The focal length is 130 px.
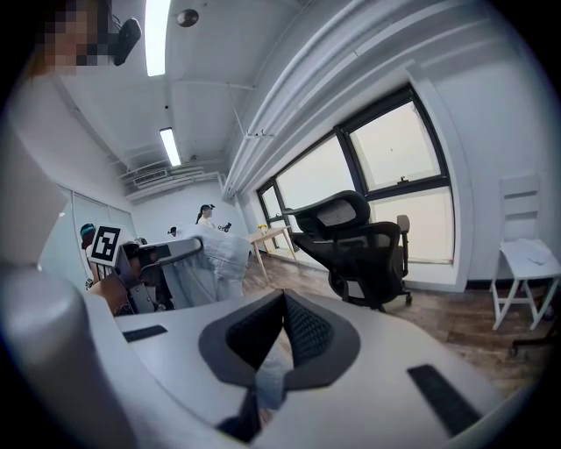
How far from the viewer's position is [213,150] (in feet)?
10.22

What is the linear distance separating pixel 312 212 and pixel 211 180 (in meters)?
4.31

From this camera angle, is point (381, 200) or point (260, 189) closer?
point (381, 200)

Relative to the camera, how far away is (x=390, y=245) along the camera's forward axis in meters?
0.39

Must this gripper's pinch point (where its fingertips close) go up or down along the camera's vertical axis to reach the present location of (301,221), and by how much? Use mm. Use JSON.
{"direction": "up", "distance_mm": 69}

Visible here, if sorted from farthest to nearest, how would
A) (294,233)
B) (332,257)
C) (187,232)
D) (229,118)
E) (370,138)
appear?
(229,118)
(370,138)
(294,233)
(332,257)
(187,232)

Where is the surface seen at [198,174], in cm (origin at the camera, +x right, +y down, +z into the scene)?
(-235.5, -141.6, 318.4)

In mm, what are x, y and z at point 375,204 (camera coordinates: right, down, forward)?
(1032, -234, 1289)

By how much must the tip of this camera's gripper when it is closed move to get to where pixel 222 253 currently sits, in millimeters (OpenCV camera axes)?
(-102, -4, 115)

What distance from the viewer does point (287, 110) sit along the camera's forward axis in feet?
3.60

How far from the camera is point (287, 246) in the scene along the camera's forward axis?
327.0cm

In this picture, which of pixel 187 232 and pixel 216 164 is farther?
pixel 216 164

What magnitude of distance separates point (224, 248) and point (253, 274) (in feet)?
8.23

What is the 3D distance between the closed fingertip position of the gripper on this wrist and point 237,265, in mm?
147

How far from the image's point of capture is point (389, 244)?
0.39 meters

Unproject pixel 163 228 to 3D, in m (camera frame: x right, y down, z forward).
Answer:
(-3.328, 0.076, 2.939)

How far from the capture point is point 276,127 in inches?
53.45

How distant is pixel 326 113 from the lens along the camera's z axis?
105.3cm

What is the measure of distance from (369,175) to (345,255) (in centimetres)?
118.7

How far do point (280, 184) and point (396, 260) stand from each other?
2.37 m

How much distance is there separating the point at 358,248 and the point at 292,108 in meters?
1.42

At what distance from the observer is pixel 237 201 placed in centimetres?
377.3

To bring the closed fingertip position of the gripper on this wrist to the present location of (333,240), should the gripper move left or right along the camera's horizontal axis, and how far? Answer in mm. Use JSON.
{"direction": "right", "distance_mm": 196}

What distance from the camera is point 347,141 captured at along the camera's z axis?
124.2cm

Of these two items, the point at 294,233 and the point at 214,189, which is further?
the point at 214,189

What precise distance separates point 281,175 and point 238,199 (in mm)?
1831

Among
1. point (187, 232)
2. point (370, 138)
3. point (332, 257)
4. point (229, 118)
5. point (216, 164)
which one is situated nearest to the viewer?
point (187, 232)
